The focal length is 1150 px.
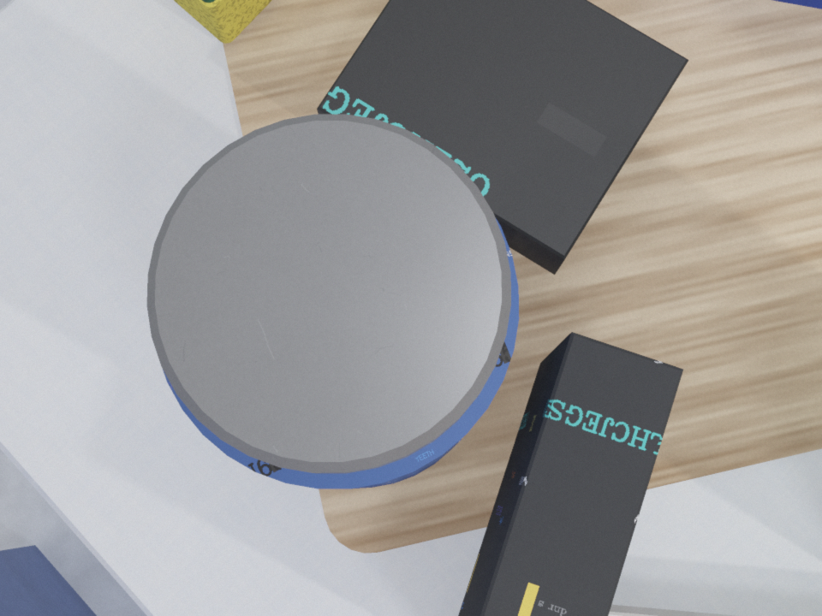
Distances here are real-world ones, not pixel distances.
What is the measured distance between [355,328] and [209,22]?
17.8cm

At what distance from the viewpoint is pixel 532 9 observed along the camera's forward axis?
1.147 feet

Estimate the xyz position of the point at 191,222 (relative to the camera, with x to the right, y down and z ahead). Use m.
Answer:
(-0.043, -0.017, 0.224)

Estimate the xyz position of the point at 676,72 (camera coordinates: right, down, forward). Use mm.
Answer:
(80, -71, 346)

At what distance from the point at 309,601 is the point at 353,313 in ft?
0.518

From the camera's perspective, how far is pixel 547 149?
34.3 cm

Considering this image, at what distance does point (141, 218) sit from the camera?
369mm

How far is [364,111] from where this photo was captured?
0.345 m

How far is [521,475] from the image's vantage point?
293mm

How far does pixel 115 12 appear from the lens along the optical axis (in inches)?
14.94

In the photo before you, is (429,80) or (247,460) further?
(429,80)

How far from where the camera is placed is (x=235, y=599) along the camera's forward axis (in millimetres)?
351

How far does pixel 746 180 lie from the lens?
36.8 centimetres

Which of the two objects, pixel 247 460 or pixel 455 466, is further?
pixel 455 466

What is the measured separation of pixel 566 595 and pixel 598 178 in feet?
0.417

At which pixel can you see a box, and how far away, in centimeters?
(515,102), 34.5 centimeters

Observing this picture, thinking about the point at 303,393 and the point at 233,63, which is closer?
the point at 303,393

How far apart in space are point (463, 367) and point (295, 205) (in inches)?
1.79
